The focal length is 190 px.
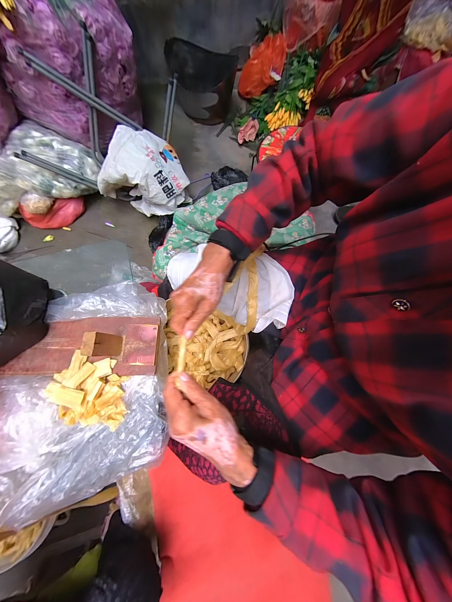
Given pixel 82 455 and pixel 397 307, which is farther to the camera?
pixel 82 455

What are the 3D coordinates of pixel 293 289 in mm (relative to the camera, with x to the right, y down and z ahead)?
(142, -24, 405)

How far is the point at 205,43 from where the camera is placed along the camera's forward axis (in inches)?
41.63

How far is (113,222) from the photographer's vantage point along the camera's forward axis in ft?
3.175

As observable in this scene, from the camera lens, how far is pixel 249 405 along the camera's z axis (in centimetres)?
39.9

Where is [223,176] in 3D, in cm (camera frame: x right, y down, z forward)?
(-1.4, -64.8, 100.1)

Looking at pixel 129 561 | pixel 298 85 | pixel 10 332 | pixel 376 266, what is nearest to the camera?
pixel 376 266

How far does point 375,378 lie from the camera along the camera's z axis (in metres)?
0.222

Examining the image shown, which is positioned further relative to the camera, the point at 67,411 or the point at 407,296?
the point at 67,411

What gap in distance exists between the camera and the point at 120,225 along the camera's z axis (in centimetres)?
97.3

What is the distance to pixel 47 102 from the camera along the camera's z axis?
29.91 inches

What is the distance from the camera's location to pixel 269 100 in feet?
3.607

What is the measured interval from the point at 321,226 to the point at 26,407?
1.181 metres

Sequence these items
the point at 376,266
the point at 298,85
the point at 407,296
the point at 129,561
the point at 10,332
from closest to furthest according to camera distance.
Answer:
the point at 407,296 < the point at 376,266 < the point at 10,332 < the point at 129,561 < the point at 298,85

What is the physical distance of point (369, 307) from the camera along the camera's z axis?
0.230 meters

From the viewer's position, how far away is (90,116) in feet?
2.701

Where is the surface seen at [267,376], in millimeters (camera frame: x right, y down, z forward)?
(90, 162, 413)

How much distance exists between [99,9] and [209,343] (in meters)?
1.251

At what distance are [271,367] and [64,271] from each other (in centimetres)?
100.6

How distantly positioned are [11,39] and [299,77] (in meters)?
1.189

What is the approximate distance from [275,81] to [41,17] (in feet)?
3.322

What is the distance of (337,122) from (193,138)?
1.193 metres
